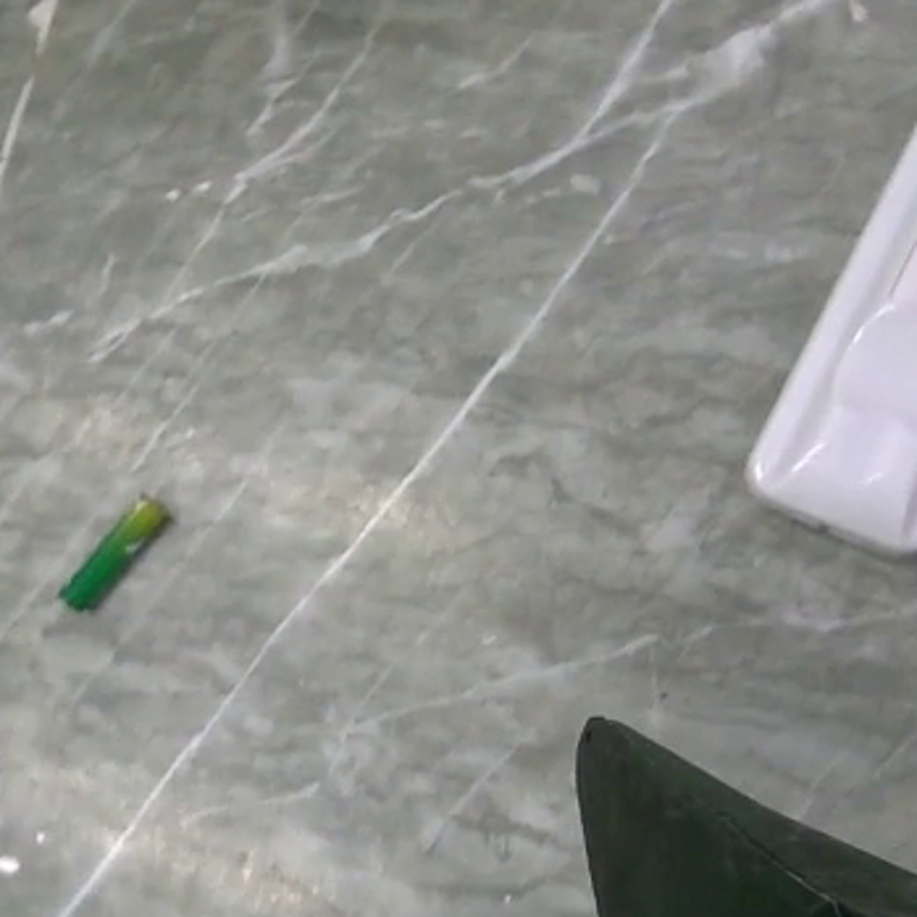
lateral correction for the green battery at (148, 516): left
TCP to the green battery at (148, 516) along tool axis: 5.9 in
